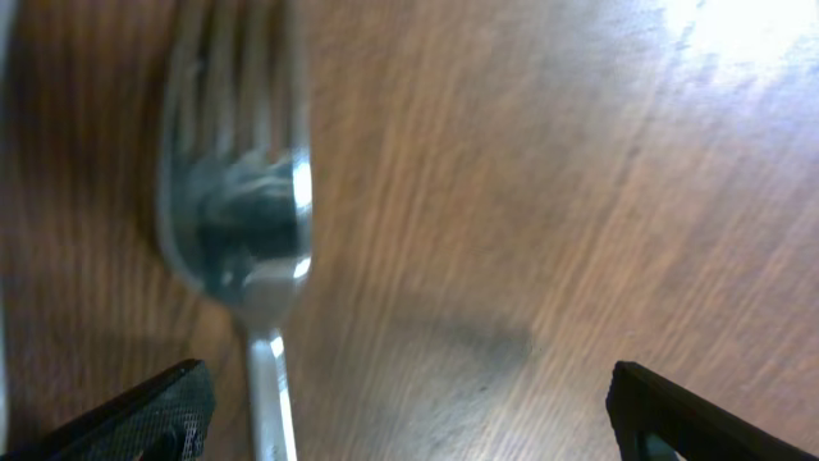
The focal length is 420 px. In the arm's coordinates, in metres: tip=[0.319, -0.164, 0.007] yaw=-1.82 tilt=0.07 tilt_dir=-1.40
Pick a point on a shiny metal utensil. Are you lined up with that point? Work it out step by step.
Shiny metal utensil: at (234, 202)
Where the gripper would land: (401, 336)
Offset right in the picture ~ -0.035 m
Offset up in the picture ~ 0.041 m
Picture right, in the arm's axes = (cos(yaw), sin(yaw)) = (cos(-1.82), sin(-1.82)) = (-0.247, -0.969)
Picture up, in the arm's axes = (-sin(yaw), cos(yaw)) = (0.969, -0.247)
Move = offset right * picture right + offset up * picture up = -0.035 * (-0.247, -0.969) + 0.041 * (0.969, -0.247) = (0.048, 0.024) m
Target = tip + move = (0.319, -0.164) + (0.048, 0.024) = (0.367, -0.140) m
Distance to move = sqrt(0.048**2 + 0.024**2) = 0.054 m
Lined up (within 0.02 m)? 0.054 >= 0.02, so no
